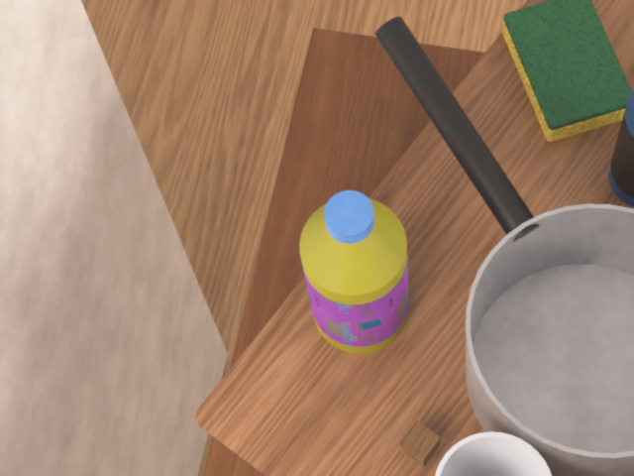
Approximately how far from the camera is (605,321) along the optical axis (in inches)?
38.00

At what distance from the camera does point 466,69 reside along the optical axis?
3.473 feet

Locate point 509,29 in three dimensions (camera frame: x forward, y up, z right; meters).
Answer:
(1.041, 0.158, 0.146)

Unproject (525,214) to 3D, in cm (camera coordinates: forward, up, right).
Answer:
(90.4, 1.5, 13.7)

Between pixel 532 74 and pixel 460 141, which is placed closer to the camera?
pixel 460 141

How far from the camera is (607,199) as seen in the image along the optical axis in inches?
39.62

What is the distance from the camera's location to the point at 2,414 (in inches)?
44.14

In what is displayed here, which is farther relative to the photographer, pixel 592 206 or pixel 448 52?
pixel 448 52

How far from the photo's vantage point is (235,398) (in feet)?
3.17

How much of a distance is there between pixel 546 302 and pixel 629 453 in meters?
0.17

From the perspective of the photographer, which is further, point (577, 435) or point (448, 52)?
point (448, 52)

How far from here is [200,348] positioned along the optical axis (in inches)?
71.08

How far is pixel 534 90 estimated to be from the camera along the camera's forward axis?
3.343 feet

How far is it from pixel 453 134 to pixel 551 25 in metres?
0.17

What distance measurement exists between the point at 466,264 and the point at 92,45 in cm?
40.5

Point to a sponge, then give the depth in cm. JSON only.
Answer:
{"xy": [567, 66], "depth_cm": 102.3}

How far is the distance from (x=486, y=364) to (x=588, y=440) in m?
0.09

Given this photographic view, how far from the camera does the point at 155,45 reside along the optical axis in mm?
2203

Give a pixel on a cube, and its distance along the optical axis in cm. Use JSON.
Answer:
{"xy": [419, 443], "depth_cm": 92.4}
